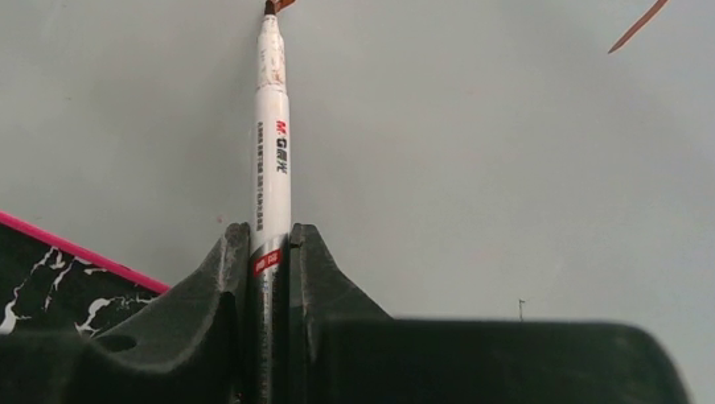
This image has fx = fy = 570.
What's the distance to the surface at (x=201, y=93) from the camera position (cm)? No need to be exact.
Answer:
19 cm
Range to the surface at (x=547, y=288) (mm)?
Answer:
209 mm
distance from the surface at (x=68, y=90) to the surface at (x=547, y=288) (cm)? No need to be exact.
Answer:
18 cm
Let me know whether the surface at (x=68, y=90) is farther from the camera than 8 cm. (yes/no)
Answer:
yes
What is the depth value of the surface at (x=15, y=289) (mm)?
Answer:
251 mm
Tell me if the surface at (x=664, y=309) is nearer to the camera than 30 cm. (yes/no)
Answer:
yes
